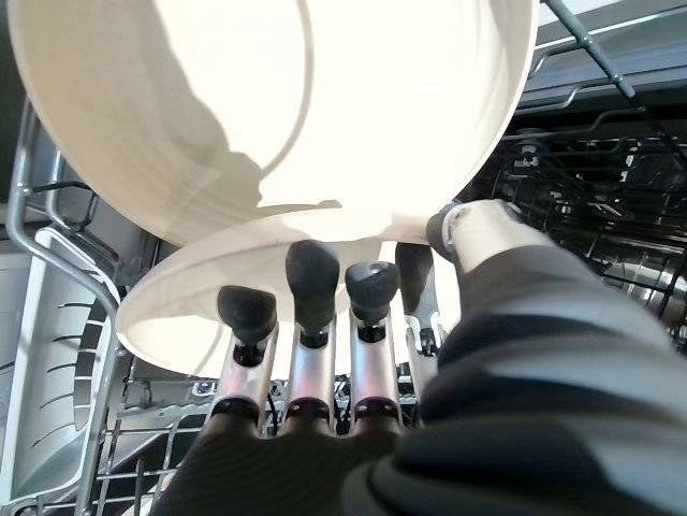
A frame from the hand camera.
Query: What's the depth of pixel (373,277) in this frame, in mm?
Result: 93
